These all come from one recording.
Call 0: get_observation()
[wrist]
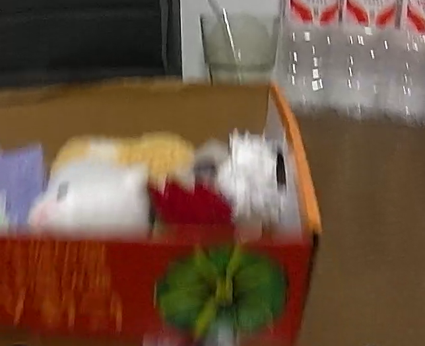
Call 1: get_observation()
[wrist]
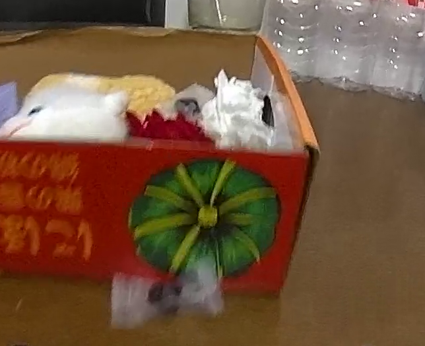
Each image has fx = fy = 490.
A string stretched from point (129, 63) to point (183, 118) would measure 0.15 m.
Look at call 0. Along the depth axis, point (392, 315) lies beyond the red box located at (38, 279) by 0.04 m.
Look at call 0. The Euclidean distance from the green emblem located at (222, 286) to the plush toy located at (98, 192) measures 0.08 m.
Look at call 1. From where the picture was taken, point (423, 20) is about 0.48 m away.
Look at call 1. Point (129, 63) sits 0.39 m from the camera.
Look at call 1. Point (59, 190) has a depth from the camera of 0.18 m.
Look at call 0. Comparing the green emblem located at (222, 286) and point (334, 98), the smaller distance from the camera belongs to the green emblem located at (222, 286).
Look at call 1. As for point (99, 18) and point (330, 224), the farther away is point (99, 18).
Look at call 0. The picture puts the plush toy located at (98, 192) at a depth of 0.24 m.
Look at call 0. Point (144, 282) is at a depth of 0.21 m.
